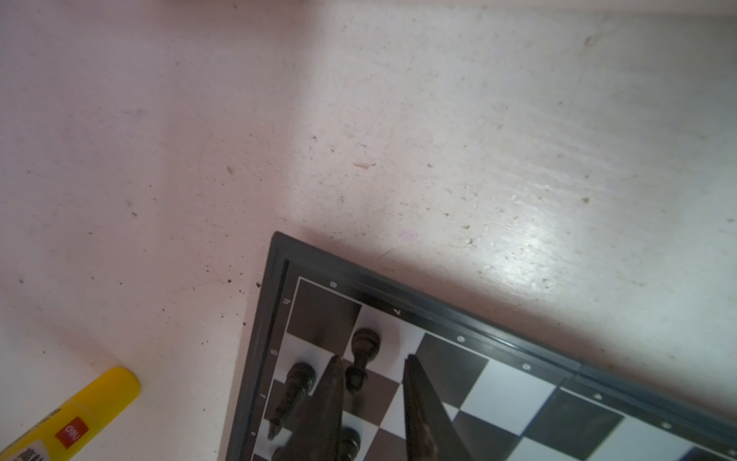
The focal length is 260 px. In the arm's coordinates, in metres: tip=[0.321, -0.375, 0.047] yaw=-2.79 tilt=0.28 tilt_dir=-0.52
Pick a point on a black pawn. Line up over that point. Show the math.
Black pawn: pixel (364, 350)
Going straight down, the gripper lands at: (373, 355)
Gap right in the image: about -0.004 m
Gap up in the image: about 0.001 m
Image right, in the arm's axes = (cos(yaw), sin(yaw)) = (cos(-2.79), sin(-2.79)) = (-0.939, -0.344)
Image up, in the arm's axes = (-sin(yaw), cos(yaw)) = (0.344, -0.939)
Move = gap right * image right + gap up * image up = -0.004 * (-0.939, -0.344) + 0.001 * (0.344, -0.939) = (0.004, 0.000) m
Target = tip + move = (0.321, -0.375) + (0.004, 0.000) = (0.325, -0.375) m
Distance to move = sqrt(0.004^2 + 0.000^2) = 0.004 m
Lined up before moving (within 0.02 m)? 0.004 < 0.02, so yes
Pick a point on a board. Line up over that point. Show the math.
Board: pixel (498, 383)
Going straight down, the gripper lands at: (373, 355)
Gap right in the image: about 0.050 m
Gap up in the image: about -0.011 m
Image right, in the arm's axes = (cos(yaw), sin(yaw)) = (cos(-2.79), sin(-2.79)) = (-0.939, -0.344)
Image up, in the arm's axes = (-sin(yaw), cos(yaw)) = (0.344, -0.939)
Move = gap right * image right + gap up * image up = 0.050 * (-0.939, -0.344) + (-0.011) * (0.344, -0.939) = (-0.051, -0.007) m
Target = tip + move = (0.321, -0.375) + (-0.051, -0.007) = (0.270, -0.382) m
Distance to move = sqrt((-0.051)^2 + (-0.007)^2) = 0.051 m
Lined up before moving (within 0.02 m)? 0.051 >= 0.02, so no
